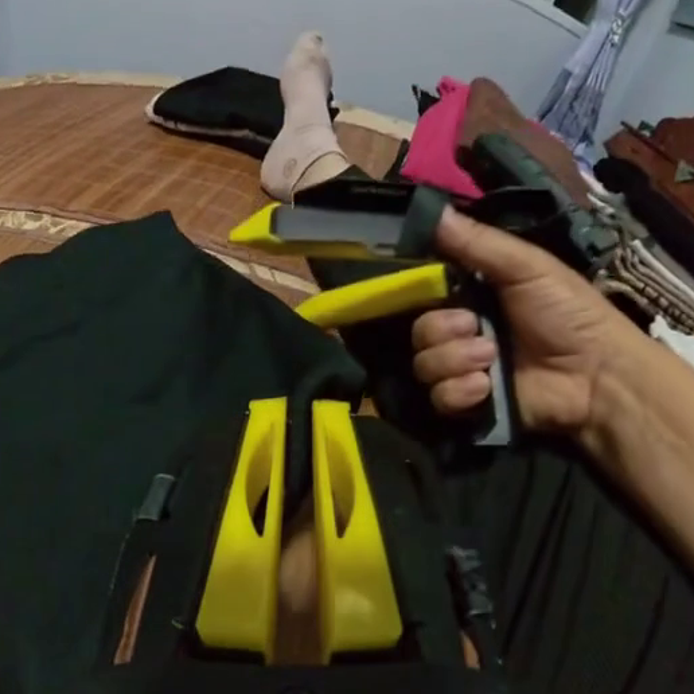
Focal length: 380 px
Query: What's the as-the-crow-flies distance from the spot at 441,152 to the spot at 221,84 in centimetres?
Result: 55.2 centimeters
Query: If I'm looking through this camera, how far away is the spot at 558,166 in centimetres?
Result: 53.0 centimeters
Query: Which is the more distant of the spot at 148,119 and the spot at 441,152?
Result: The spot at 148,119
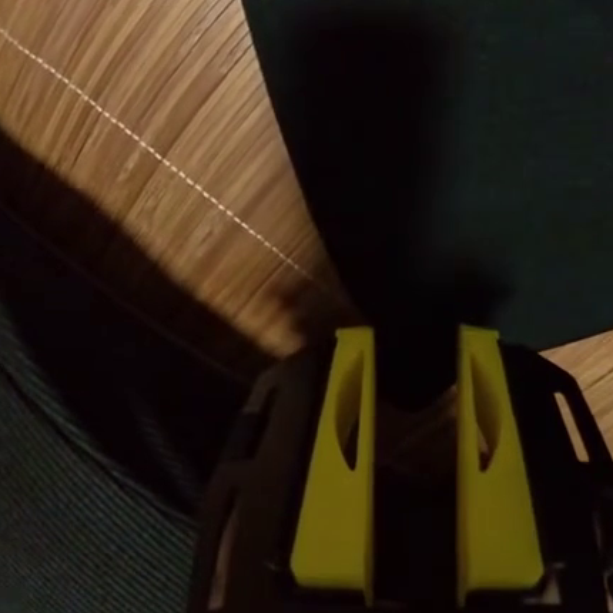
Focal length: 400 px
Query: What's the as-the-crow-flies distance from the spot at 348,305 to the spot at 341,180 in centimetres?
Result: 6.7 centimeters
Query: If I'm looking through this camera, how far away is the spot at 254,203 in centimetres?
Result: 18.7 centimeters
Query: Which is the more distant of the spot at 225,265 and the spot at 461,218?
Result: The spot at 225,265
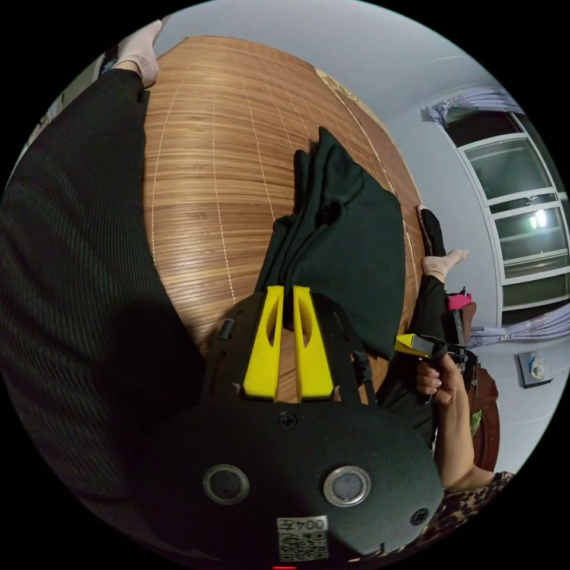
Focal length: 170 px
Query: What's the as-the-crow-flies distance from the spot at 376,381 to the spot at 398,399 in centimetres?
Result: 8.7 centimeters
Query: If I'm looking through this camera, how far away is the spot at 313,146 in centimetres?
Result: 30.7 centimeters
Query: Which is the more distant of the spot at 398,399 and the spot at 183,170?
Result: The spot at 398,399
